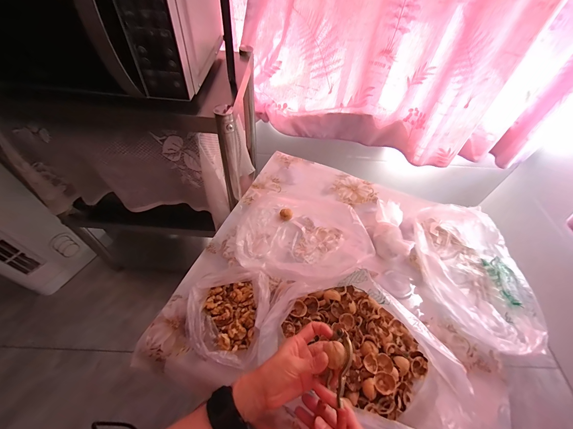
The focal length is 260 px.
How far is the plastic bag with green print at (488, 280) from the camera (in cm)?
56.3
